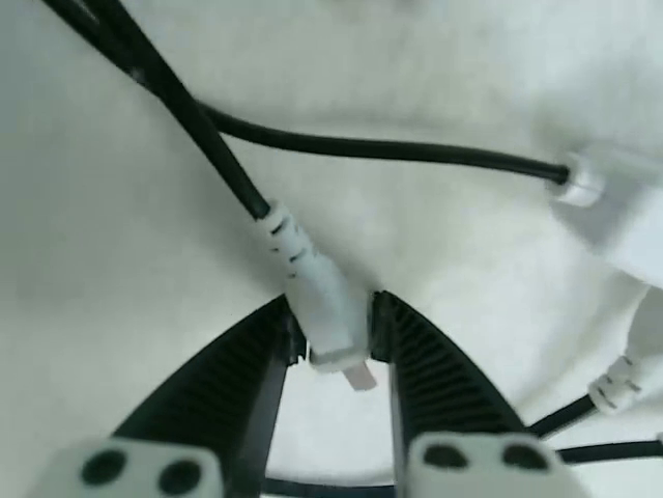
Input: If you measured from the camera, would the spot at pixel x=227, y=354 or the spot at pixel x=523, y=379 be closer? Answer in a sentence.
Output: It's the spot at pixel x=227, y=354.
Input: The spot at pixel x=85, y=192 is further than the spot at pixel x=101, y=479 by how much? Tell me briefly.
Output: Around 3.8 centimetres deeper.
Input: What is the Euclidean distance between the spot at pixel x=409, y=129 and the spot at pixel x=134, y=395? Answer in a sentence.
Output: I get 10.0 centimetres.
